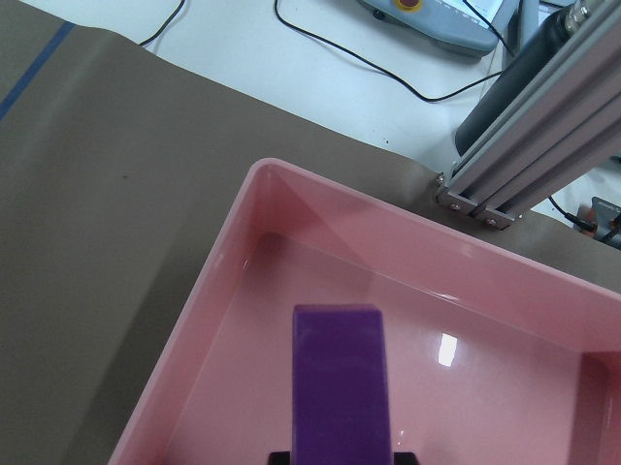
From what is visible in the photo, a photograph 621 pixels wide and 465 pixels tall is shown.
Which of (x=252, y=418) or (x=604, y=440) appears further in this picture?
(x=604, y=440)

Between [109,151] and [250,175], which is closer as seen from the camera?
[250,175]

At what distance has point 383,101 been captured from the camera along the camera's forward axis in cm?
55.7

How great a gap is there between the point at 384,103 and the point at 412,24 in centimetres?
11.2

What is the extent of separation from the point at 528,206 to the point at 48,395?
1.237 feet

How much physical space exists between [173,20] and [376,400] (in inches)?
22.02

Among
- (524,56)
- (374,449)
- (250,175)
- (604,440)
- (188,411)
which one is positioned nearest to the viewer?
(374,449)

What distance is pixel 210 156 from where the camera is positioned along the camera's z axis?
0.38 meters

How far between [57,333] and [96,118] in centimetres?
18.1

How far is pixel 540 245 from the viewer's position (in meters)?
0.39

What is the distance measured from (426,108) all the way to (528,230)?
231mm

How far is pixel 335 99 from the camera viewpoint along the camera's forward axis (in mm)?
549

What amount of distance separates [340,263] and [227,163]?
0.13m

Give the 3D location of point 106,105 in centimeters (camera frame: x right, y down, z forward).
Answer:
(-17.7, -11.3, 39.0)

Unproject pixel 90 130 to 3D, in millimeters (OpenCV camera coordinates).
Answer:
(-186, -89, 380)

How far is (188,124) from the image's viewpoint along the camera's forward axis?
0.39 m

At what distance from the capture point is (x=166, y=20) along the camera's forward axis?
55.6cm

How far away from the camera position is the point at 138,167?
374mm

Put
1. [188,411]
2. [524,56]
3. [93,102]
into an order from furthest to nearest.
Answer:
1. [524,56]
2. [93,102]
3. [188,411]

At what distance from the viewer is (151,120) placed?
39.0 centimetres

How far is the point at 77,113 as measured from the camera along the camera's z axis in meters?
0.38

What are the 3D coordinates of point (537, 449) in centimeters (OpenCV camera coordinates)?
(16.8, 16.0, 33.4)

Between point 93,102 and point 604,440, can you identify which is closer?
point 604,440
